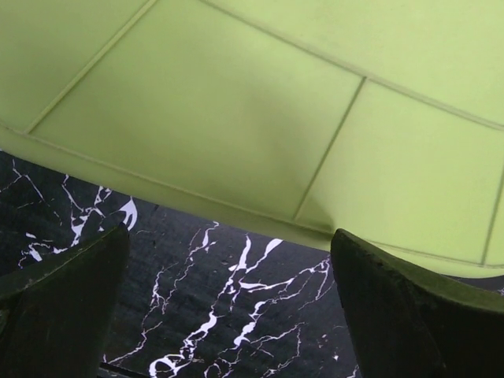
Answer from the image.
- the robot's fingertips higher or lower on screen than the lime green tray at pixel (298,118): lower
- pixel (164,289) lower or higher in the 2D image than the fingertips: lower
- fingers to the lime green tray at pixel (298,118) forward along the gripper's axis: 2.6 centimeters
